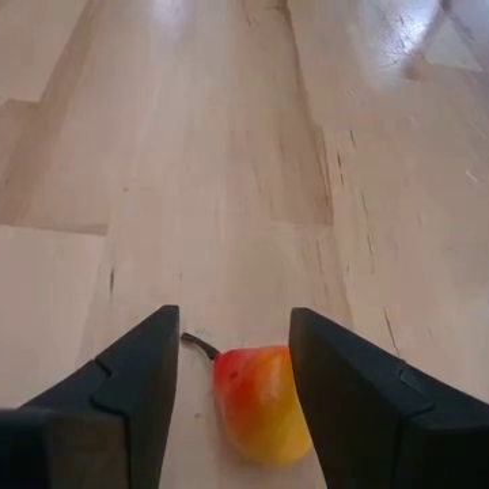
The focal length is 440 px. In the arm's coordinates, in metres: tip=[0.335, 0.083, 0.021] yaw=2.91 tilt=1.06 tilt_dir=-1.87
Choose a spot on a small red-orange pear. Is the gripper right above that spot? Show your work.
Small red-orange pear: at (261, 400)
Spot straight below the gripper: (230, 359)
Error right in the picture ≈ 0.006 m
Error up in the picture ≈ -0.014 m
Picture right, in the arm's axes = (cos(yaw), sin(yaw)) = (cos(2.91), sin(2.91)) = (-0.973, 0.230)
Picture up, in the arm's axes = (-sin(yaw), cos(yaw)) = (-0.230, -0.973)
Move = error right * picture right + error up * picture up = 0.006 * (-0.973, 0.230) + (-0.014) * (-0.230, -0.973) = (-0.003, 0.015) m
Target = tip + move = (0.335, 0.083) + (-0.003, 0.015) = (0.332, 0.098) m
Length of the move = sqrt((-0.003)^2 + 0.015^2) = 0.015 m
Lined up (within 0.02 m)? 0.015 < 0.02, so yes
